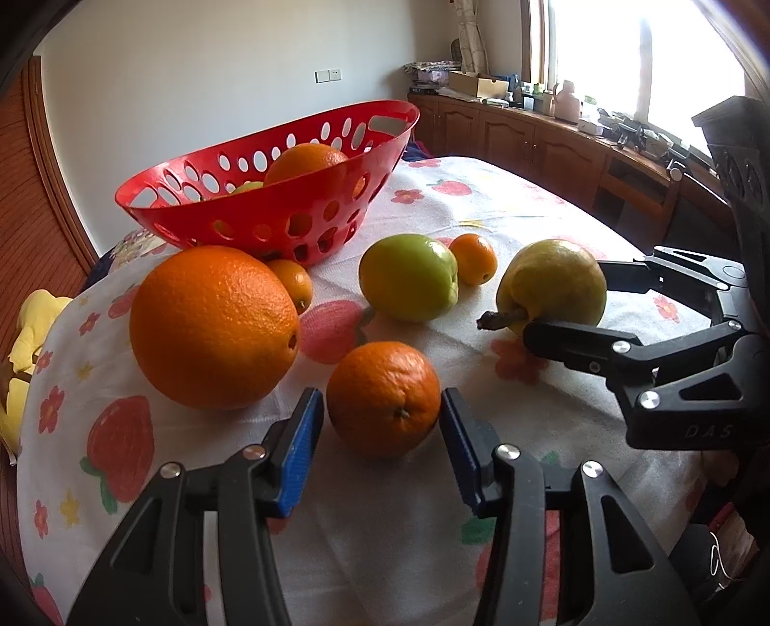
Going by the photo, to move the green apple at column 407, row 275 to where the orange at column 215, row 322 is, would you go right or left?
Left.
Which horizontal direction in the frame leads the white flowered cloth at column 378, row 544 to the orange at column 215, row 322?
Left.
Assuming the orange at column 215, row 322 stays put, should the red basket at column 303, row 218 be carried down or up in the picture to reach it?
Down.
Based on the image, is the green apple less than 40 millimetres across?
No.
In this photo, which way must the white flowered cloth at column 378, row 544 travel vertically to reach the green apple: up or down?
Up.
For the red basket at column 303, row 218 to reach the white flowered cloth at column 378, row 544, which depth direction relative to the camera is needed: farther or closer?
Closer.
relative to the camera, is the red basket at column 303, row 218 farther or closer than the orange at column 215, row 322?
Farther.
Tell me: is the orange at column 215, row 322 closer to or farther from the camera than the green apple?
Closer.
